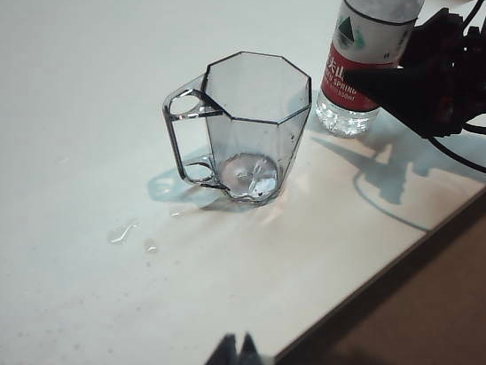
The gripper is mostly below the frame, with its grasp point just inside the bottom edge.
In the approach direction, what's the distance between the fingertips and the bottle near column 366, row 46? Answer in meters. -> Approximately 0.277m.
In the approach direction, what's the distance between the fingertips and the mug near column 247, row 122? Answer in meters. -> Approximately 0.186m.
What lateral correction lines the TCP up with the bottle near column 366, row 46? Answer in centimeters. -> 7.9cm to the right.
